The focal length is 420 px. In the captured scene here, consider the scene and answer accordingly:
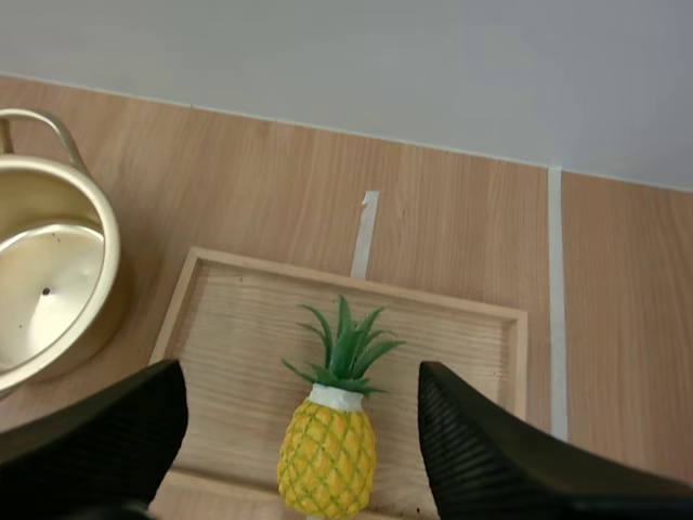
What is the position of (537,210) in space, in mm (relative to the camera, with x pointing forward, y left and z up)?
(375, -169, 48)

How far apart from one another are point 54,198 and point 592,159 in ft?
1.473

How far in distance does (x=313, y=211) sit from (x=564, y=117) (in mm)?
218

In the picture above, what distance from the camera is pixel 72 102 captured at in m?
0.399

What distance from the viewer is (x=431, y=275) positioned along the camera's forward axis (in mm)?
348

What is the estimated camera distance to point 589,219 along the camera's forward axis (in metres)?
0.374

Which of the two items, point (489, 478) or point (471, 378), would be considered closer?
point (489, 478)

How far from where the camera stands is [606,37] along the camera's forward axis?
0.259 meters

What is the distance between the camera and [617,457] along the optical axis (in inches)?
11.90

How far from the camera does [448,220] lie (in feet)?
1.207

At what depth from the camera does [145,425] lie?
9.2 centimetres

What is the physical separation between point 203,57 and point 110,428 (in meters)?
0.334

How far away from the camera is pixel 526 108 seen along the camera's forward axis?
12.97 inches

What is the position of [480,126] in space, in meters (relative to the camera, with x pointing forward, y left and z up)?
(0.359, -0.112, 0.119)

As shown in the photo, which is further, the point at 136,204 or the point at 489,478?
the point at 136,204

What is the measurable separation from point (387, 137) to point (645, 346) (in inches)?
11.11

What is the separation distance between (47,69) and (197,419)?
35.2cm

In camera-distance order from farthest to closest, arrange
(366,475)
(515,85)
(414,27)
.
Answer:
1. (515,85)
2. (414,27)
3. (366,475)

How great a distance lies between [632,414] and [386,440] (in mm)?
191

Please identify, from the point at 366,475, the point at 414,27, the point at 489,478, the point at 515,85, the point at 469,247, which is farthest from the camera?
the point at 469,247

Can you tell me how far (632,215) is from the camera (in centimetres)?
37.8

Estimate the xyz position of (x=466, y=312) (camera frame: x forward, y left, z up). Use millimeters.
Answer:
(320, -89, -37)

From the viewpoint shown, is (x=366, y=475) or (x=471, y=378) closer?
(x=366, y=475)
